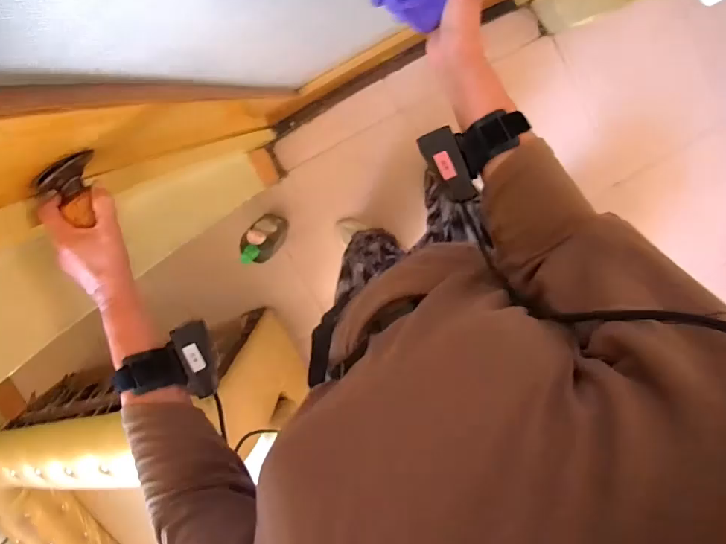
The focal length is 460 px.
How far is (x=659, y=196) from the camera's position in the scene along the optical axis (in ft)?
3.751

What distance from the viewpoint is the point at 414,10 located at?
1.296 feet

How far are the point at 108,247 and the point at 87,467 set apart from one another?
81.2 centimetres

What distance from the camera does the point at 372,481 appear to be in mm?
219

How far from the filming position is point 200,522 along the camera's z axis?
1.044 feet

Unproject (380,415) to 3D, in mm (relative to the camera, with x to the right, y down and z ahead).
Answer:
(10, 83, 258)

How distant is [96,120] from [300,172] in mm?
989

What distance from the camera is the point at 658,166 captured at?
110.6 cm

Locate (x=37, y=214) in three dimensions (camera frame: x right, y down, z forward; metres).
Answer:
(-0.304, -0.044, 0.348)

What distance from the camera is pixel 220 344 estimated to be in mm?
1211

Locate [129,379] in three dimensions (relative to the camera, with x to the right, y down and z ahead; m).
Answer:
(-0.205, 0.101, 0.364)

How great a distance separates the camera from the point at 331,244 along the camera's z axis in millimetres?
1302

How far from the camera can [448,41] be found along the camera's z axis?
36.8 centimetres

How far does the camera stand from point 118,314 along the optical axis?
1.211 feet
